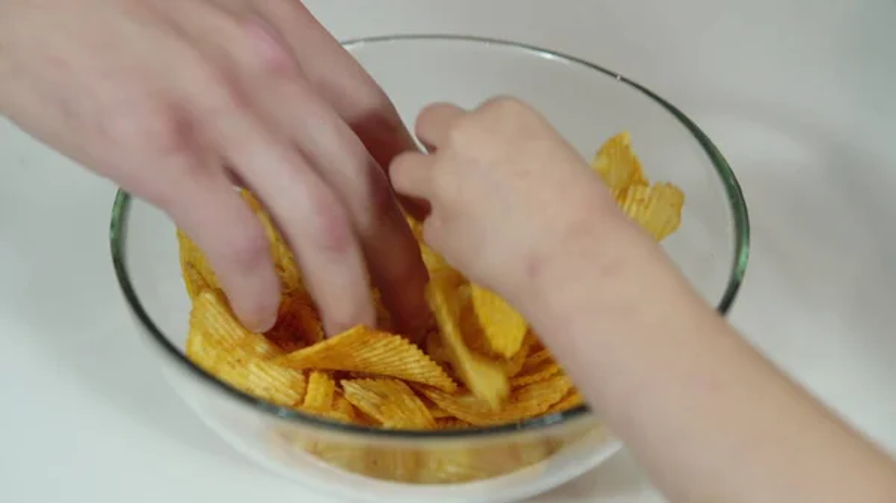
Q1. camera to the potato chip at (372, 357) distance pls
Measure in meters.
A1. 0.483 meters

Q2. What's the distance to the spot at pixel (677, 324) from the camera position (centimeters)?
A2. 38.8 centimeters

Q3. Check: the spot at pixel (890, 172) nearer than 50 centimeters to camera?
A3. no

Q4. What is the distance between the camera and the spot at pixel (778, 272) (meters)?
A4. 0.580 meters

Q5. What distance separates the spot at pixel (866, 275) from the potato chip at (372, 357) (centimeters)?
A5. 21.5 centimeters

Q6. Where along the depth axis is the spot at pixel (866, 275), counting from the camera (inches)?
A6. 22.6 inches

